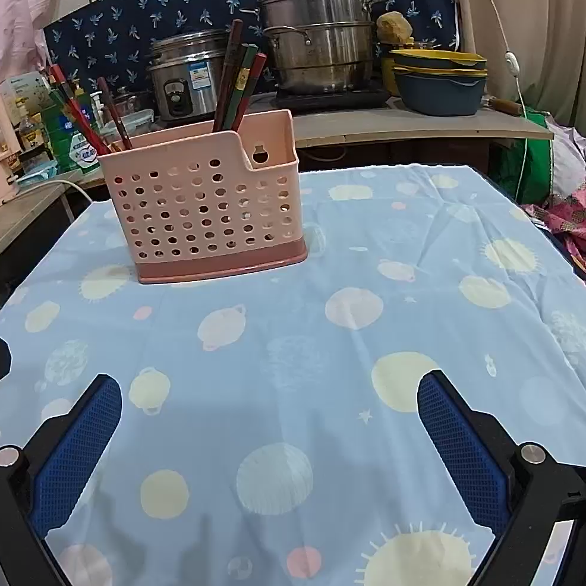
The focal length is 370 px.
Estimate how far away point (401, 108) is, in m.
0.80
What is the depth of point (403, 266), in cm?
33.8
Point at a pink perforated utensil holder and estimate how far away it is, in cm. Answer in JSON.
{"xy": [203, 204], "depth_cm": 33.2}
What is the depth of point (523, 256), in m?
0.32
